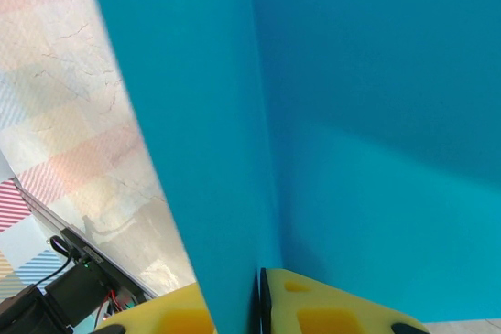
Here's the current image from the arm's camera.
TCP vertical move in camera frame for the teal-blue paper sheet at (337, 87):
up
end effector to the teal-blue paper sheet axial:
0.03 m
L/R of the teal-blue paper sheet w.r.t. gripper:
right
